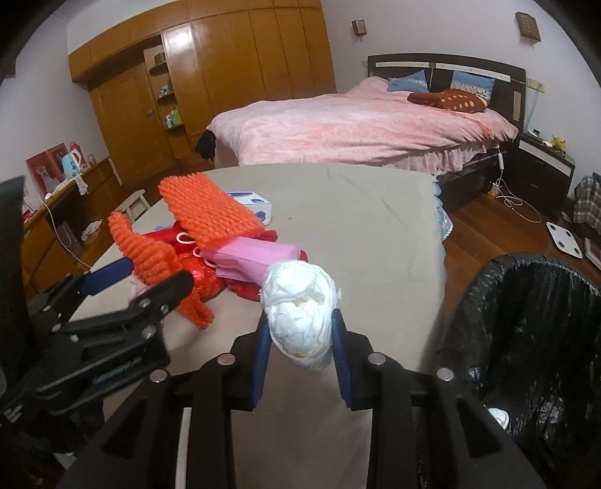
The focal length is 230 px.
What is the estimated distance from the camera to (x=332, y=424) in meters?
0.120

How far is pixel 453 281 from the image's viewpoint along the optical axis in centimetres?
74.9

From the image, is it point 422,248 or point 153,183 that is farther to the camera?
point 153,183

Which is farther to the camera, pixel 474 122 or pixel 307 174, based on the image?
pixel 474 122

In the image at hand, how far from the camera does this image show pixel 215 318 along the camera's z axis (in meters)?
0.202

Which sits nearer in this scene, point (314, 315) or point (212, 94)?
point (314, 315)

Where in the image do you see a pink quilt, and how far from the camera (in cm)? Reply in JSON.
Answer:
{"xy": [357, 128], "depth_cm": 65.5}

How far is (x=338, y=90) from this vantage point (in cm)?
289.1

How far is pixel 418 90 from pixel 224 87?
7.570 ft

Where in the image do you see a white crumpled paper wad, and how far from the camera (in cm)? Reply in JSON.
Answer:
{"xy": [299, 307], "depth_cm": 10.3}

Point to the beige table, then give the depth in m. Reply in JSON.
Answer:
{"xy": [376, 241], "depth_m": 0.245}

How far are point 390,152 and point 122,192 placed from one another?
7.659 feet

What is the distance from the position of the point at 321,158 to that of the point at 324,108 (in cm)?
71.1

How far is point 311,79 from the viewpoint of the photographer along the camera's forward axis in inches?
105.59

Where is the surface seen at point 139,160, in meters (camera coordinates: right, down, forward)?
(-2.453, -1.468, 2.650)

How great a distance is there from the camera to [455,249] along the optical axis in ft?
2.830

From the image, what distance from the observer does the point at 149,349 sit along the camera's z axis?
83mm

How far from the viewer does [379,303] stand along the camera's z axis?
186mm

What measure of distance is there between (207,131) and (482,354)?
6.551 feet

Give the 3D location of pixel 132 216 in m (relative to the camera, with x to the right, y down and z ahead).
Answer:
(-1.330, -0.315, 1.454)

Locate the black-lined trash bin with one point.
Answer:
(533, 324)
